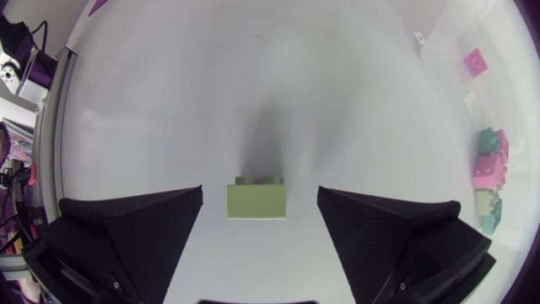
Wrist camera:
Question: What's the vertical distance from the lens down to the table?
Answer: 13.3 cm

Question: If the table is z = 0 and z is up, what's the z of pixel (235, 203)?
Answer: 3.2 cm

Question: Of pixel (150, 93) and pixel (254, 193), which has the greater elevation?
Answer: pixel (254, 193)

